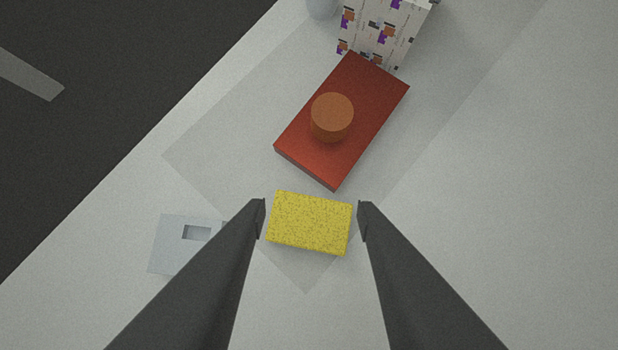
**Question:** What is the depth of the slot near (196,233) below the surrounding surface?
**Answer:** approx. 1.1cm

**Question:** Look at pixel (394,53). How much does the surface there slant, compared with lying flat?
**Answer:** approx. 90 degrees

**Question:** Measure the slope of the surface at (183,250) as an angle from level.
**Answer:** approx. 0 degrees

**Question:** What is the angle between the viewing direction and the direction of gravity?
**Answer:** approx. 13 degrees

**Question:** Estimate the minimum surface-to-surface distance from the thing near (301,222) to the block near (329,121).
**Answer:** approx. 1.2cm

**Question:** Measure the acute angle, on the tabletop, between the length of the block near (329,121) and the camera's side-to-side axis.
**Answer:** approx. 54 degrees

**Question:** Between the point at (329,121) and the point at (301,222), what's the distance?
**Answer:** approx. 12.0cm

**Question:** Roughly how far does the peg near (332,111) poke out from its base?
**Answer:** approx. 3.6cm

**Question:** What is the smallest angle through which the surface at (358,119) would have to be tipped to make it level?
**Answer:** approx. 0 degrees

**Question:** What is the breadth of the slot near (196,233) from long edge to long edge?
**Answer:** approx. 1.6cm

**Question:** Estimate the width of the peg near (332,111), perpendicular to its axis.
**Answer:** approx. 4.8cm

